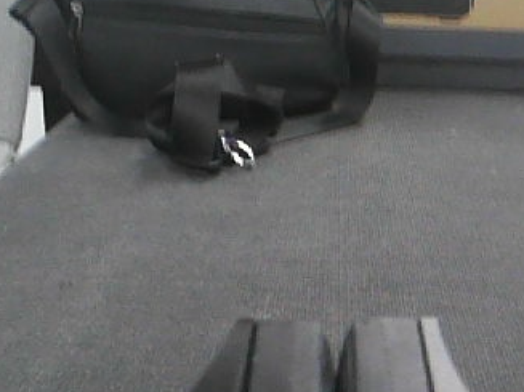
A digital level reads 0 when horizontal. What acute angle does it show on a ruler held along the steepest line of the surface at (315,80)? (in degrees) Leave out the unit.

90

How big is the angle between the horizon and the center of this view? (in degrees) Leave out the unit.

22

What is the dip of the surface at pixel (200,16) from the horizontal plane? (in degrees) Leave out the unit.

71

